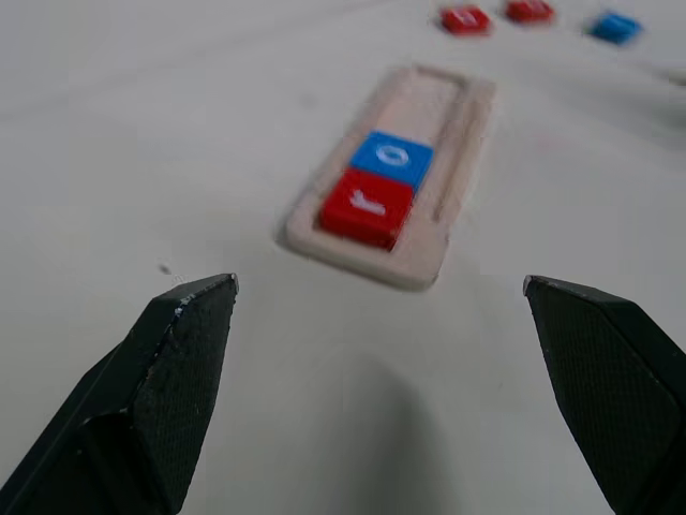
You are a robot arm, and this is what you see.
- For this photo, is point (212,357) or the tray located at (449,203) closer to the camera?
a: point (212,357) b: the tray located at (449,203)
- a: point (212,357)
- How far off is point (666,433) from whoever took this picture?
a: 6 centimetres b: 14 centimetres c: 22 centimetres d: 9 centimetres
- a: 6 centimetres
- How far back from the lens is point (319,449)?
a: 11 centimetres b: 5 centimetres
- a: 11 centimetres
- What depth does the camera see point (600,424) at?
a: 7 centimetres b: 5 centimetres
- a: 7 centimetres
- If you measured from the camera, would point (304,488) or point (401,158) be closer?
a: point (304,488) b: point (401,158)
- a: point (304,488)
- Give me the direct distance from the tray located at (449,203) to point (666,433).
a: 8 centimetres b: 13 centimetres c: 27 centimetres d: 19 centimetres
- b: 13 centimetres
